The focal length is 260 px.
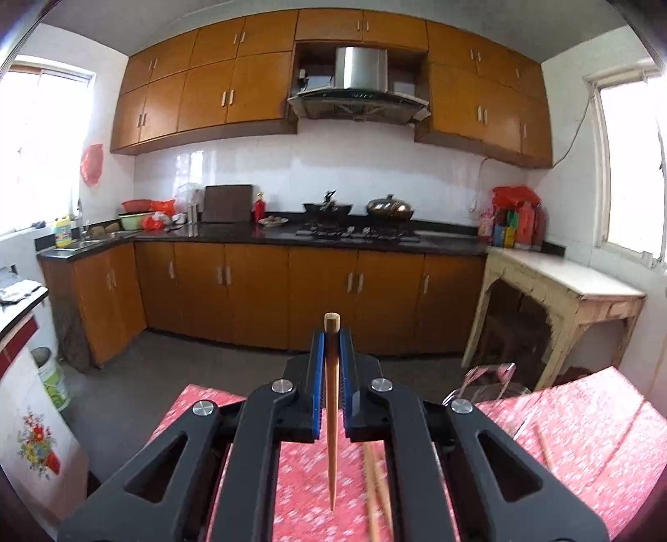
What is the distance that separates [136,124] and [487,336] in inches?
110.92

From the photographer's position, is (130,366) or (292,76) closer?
(130,366)

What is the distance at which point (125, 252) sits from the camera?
130.0cm

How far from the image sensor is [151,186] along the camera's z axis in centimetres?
180.2

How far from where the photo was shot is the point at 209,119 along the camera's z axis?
1.326 m

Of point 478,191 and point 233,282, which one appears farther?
point 478,191

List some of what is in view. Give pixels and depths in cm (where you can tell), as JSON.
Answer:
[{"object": "wire utensil basket", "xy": [487, 385]}, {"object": "wooden chopstick", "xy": [332, 417]}, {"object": "red flowered tablecloth", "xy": [591, 421]}, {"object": "dark counter", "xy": [291, 233], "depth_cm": 147.0}]

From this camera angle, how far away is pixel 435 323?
1.461 meters

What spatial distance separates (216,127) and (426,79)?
142.8 cm

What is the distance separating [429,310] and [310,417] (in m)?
1.499

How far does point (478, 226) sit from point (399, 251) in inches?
38.54

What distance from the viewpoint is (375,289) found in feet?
4.609

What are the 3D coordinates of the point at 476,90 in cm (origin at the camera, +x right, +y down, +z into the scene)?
(96.8, -121.6, 120.7)

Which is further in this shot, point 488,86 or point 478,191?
point 478,191

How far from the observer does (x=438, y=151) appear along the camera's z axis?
5.533 feet

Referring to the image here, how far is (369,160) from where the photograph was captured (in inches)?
68.11

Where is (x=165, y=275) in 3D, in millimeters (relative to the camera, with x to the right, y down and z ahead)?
(-1086, 28, 1416)

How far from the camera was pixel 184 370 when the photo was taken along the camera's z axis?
124.5cm
